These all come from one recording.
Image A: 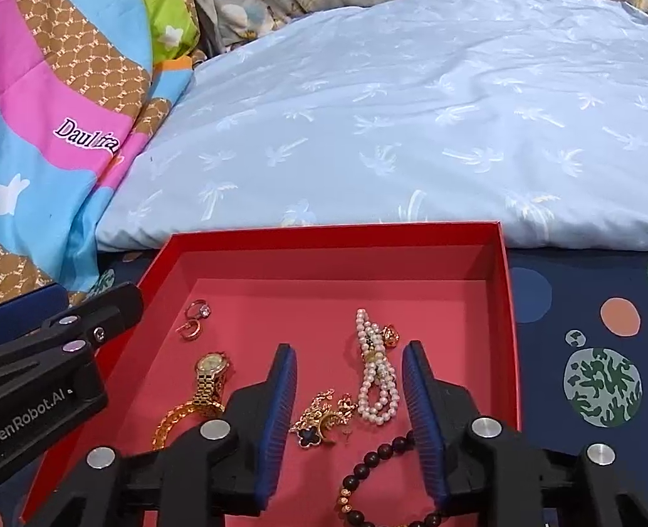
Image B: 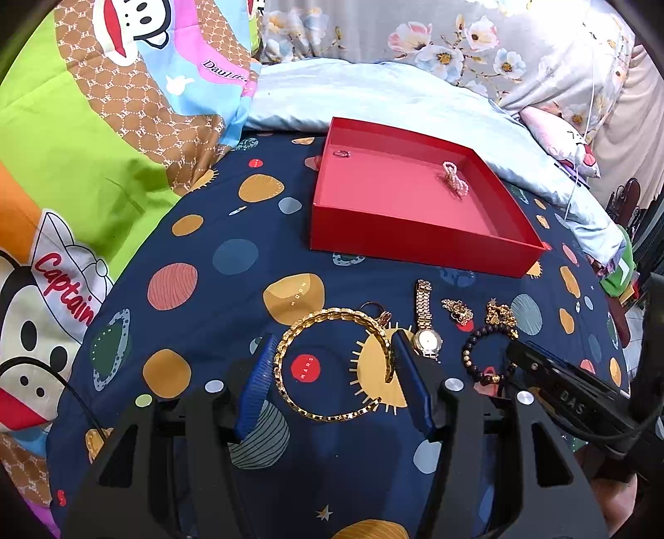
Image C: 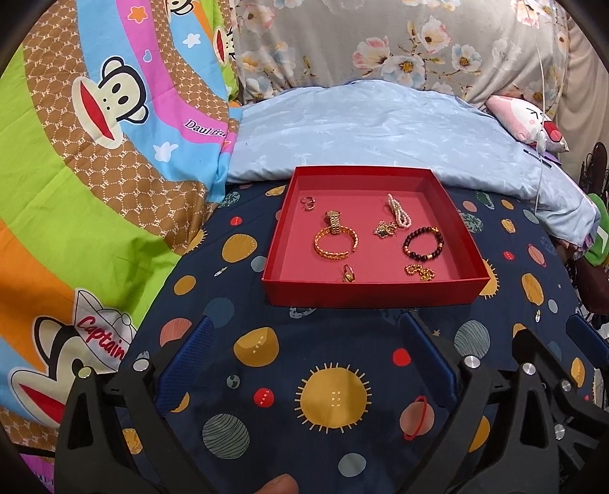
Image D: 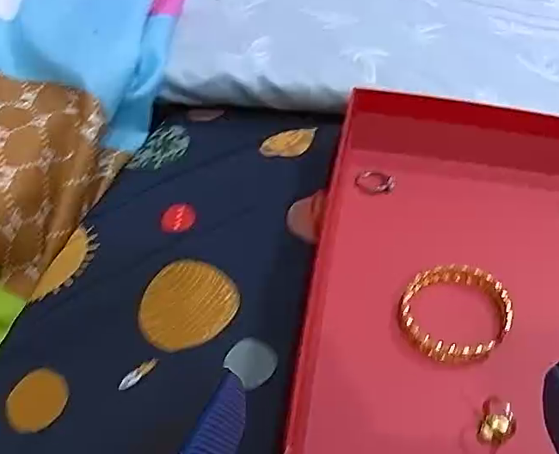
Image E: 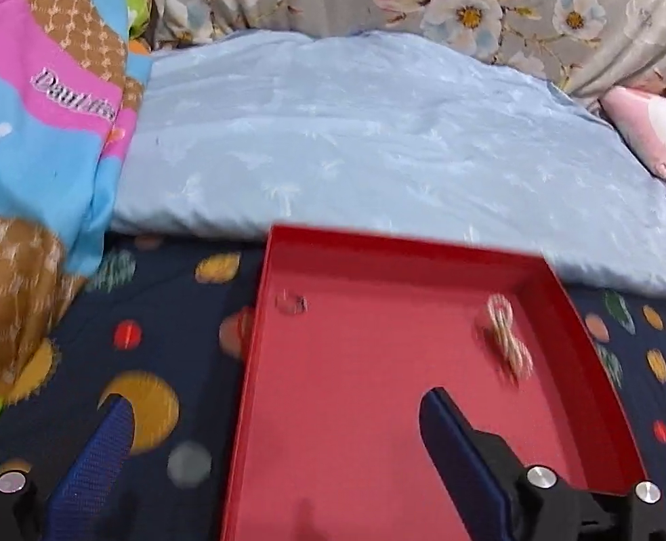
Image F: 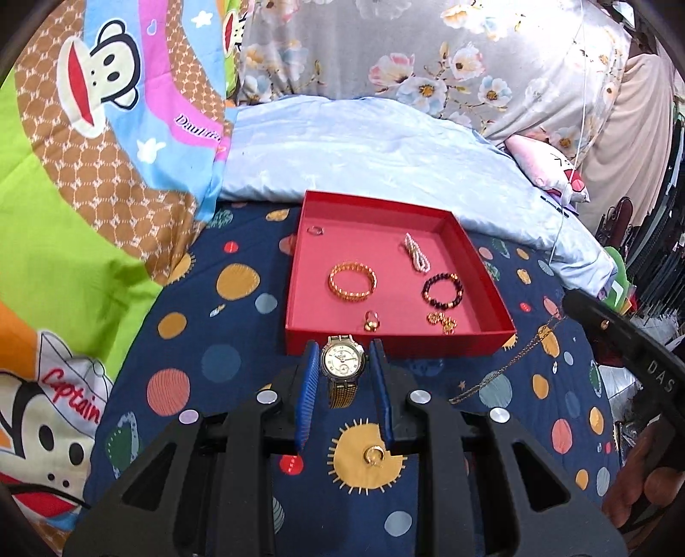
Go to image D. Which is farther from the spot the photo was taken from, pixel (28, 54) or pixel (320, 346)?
Pixel (28, 54) is further.

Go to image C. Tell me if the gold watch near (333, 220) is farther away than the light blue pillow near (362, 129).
No

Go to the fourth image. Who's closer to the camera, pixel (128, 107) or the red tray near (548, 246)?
The red tray near (548, 246) is nearer the lens.

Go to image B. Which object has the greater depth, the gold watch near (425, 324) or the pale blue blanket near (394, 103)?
Farther: the pale blue blanket

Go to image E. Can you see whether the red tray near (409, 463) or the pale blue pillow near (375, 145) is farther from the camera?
The pale blue pillow, it's more distant.

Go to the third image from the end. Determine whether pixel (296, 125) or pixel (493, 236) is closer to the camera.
Going with pixel (493, 236).

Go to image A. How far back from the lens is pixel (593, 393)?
0.170 metres, roughly.

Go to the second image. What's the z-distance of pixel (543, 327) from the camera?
Looks like 0.201 metres.

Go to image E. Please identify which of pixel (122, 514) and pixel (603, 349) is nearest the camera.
I'd say pixel (122, 514).

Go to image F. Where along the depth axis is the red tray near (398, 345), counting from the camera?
The red tray near (398, 345) sits about 0.235 metres away.

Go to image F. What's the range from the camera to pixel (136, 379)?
About 0.189 metres.

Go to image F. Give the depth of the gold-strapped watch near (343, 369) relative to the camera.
Maybe 0.122 metres.

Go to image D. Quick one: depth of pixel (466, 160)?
About 0.348 metres from the camera.

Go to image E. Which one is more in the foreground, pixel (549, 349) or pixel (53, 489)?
Pixel (53, 489) is closer.

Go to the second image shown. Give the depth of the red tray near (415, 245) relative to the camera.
About 0.211 metres.

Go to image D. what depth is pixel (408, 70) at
I'd say 0.376 metres.

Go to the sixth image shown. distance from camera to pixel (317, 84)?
0.904 metres, roughly.

